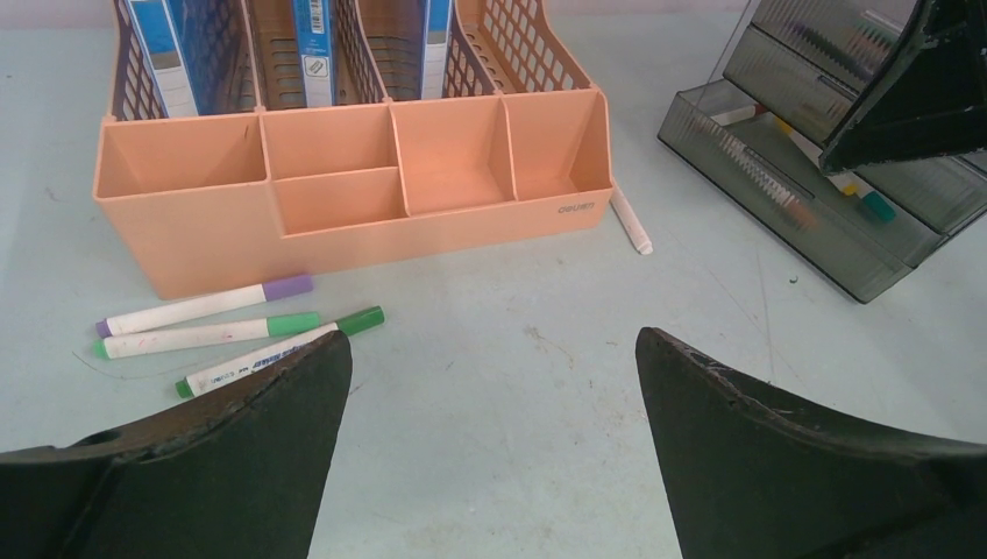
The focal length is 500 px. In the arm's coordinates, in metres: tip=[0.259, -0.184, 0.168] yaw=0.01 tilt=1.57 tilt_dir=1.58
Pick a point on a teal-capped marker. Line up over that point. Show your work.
Teal-capped marker: at (158, 340)
Where the gripper would land: (446, 497)
Error right in the picture ~ -0.174 m
Error up in the picture ~ 0.078 m
Picture right, in the arm's axes = (cos(yaw), sin(yaw)) = (cos(0.01), sin(0.01)) = (1.000, 0.010)
Picture up, in the arm's axes = (-sin(yaw), cos(yaw)) = (-0.010, 1.000)
Move = error right * picture right + error up * picture up = -0.174 * (1.000, 0.010) + 0.078 * (-0.010, 1.000) = (-0.175, 0.076) m
New position = tip + move = (0.259, -0.184) + (-0.175, 0.076) = (0.084, -0.108) m
Length of the move = sqrt((-0.175)**2 + 0.076**2) = 0.191 m
Lined up already (within 0.02 m)? 0.191 >= 0.02, so no
